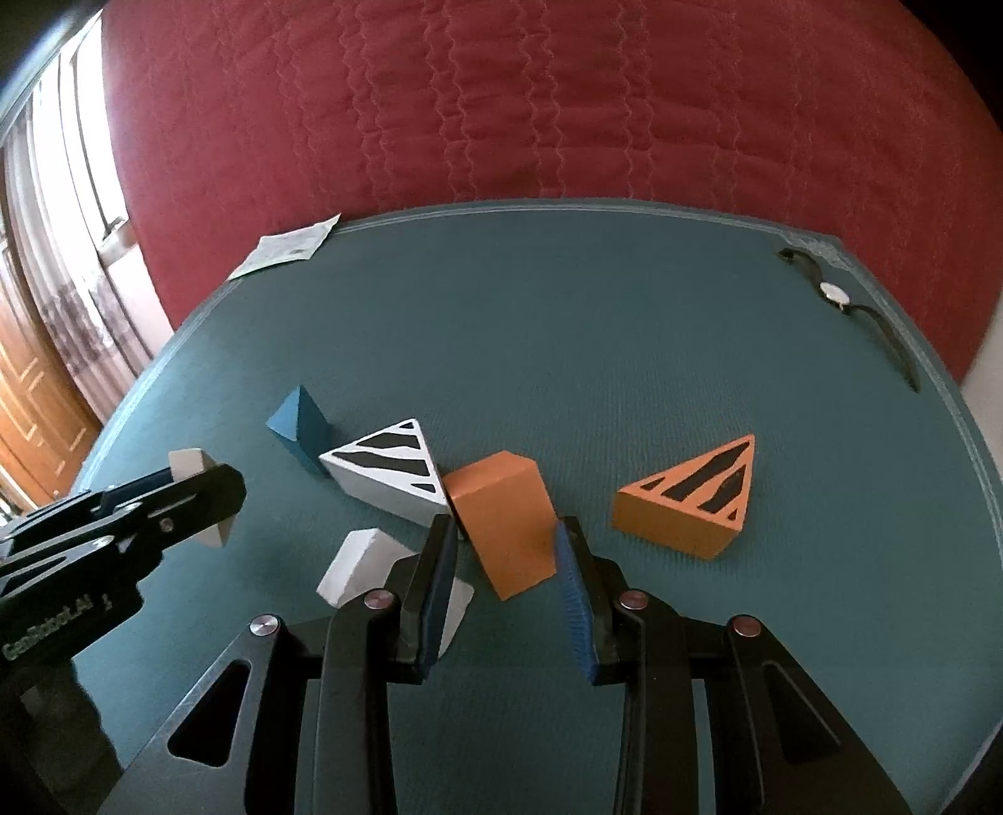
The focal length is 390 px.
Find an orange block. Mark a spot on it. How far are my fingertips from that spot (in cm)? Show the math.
Where the fingertips would meet: at (507, 532), depth ≈ 12.9 cm
Orange block: at (499, 496), depth ≈ 12.1 cm
Ahead = object depth - fingertip depth = 12.1 - 12.9 = -0.8 cm
Right of the fingertips ≈ -0.2 cm
Down from the fingertips ≈ -1.4 cm
Total distance = √(ahead² + right² + down²) = √((-0.8)² + (-0.2)² + (-1.4)²) = 1.6 cm
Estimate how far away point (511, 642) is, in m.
0.113
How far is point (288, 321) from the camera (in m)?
0.267
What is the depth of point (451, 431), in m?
0.175
